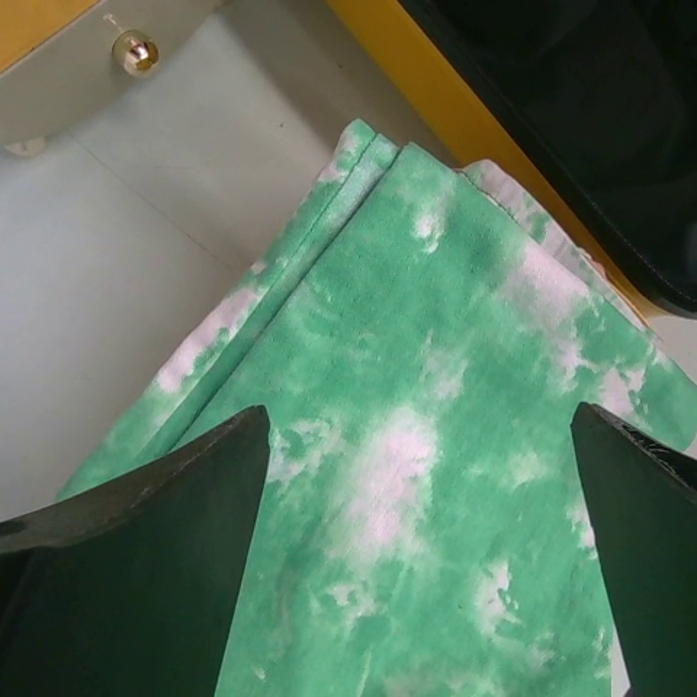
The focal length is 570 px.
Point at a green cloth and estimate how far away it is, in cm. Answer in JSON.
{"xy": [418, 349], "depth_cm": 24.7}
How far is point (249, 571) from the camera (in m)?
0.230
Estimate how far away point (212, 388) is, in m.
0.229
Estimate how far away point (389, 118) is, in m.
0.399
